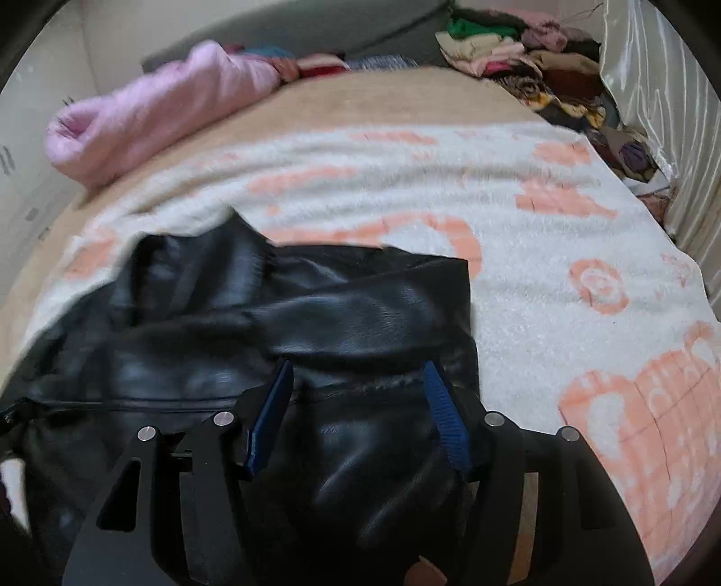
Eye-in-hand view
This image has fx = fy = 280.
For this photo, is the spot at pixel column 428, row 306 or the spot at pixel column 402, row 148 closer to the camera? spot at pixel column 428, row 306
Where along the depth axis is the spot at pixel column 512, row 166, counting from the camera in mm? Roughly is fine. Just the number. 265
Is the spot at pixel column 223, row 416 at a shallower depth than the spot at pixel column 186, row 90? Reply YES or NO. YES.
What's the distance to the spot at pixel column 345, row 398 from the camera position in mm? Roughly is fine. Just the number. 112
What's the z-distance of the spot at pixel column 294, row 137 from the camera in mm? Roughly is fine. Just the number. 386
How far is it from the spot at pixel column 186, row 90 over to the spot at pixel column 223, row 416 in mm? Roughly is fine. Just the number. 940
